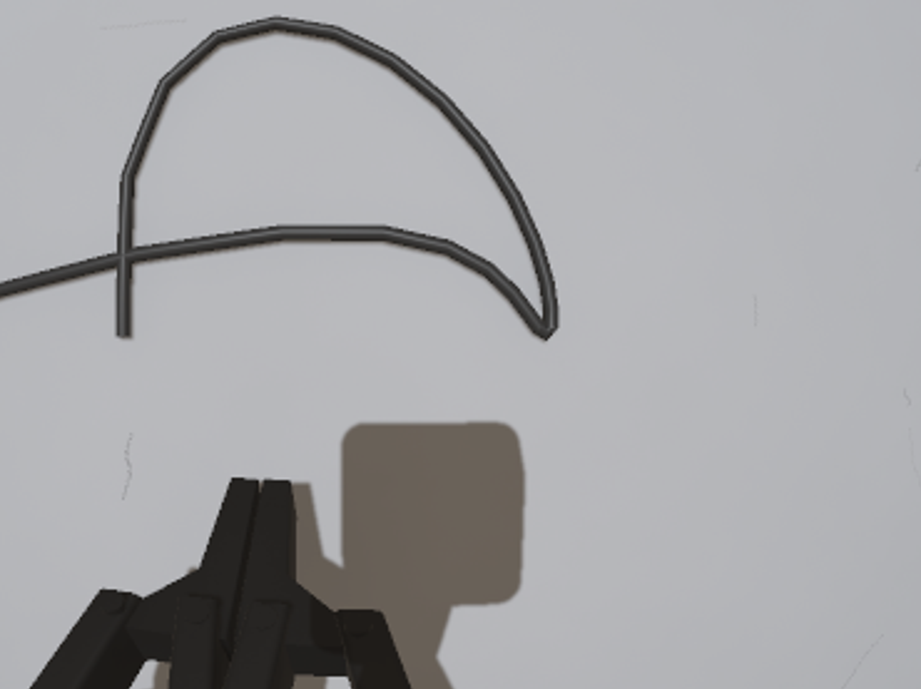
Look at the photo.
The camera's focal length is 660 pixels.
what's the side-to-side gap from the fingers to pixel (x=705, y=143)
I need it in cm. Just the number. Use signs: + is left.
-11
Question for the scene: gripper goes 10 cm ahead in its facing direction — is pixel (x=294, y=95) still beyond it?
no
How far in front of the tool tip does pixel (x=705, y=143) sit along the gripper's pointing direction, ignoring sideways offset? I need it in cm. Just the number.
7
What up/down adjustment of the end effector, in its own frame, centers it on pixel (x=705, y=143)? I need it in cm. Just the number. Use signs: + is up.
+5
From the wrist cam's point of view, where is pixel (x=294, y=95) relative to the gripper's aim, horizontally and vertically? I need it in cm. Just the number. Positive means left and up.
(+0, +6)
